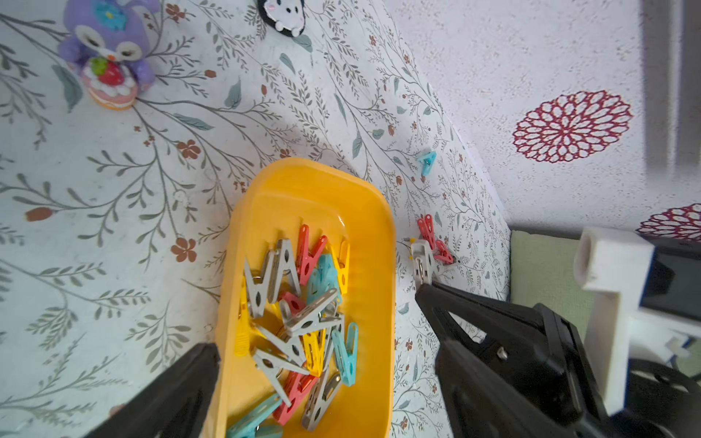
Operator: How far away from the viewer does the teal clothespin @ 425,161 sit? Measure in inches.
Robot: roughly 17.5 in
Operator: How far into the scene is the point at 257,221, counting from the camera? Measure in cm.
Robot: roughly 22.5 cm
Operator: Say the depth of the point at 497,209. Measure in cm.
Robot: roughly 69.1 cm
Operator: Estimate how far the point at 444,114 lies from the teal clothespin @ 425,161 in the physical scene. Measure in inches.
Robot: roughly 5.8 in
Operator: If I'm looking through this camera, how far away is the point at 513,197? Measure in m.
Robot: roughly 0.682 m
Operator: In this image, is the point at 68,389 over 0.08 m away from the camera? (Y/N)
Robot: Y
